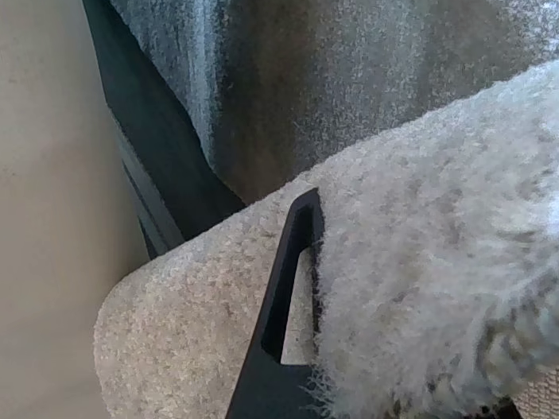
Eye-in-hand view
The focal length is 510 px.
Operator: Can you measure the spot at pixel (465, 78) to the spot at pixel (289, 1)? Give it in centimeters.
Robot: 12.8 centimeters
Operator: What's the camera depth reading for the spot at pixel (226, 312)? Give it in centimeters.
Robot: 16.2 centimeters
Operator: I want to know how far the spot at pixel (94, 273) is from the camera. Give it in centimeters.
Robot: 25.5 centimeters
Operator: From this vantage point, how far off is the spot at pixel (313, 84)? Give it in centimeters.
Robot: 29.5 centimeters
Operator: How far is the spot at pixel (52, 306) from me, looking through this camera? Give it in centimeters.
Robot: 25.2 centimeters
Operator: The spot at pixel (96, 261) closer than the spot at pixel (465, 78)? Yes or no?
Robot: no
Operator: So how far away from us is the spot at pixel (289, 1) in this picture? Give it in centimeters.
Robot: 28.5 centimeters
